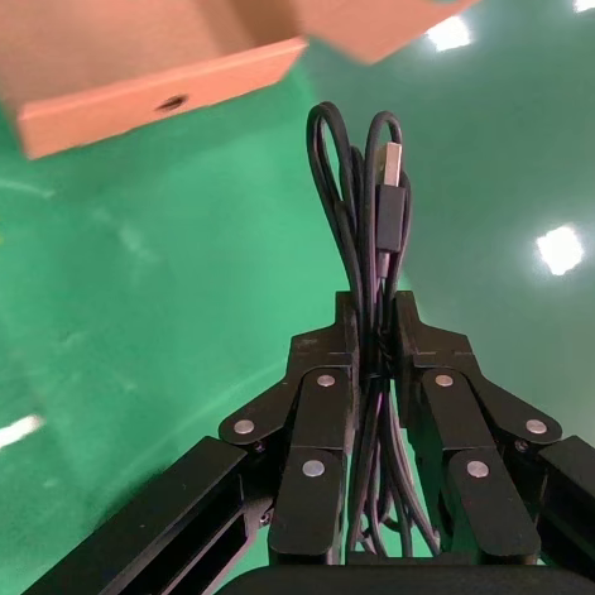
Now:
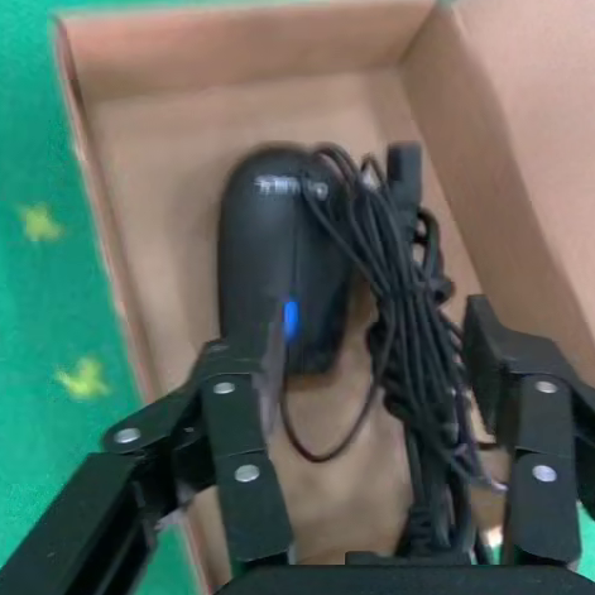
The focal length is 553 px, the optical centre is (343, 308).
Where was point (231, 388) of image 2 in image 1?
on the gripper
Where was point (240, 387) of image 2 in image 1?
on the gripper
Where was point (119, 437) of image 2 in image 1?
on the gripper
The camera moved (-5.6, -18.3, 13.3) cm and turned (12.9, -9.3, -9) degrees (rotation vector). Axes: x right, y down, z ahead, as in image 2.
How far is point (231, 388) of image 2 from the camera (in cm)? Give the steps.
Same point in image 1: it moves with the camera, so can't triangulate
Depth by eye ≈ 11.8 cm
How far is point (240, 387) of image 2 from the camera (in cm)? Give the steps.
Same point in image 1: it moves with the camera, so can't triangulate
Depth by eye ≈ 11.8 cm
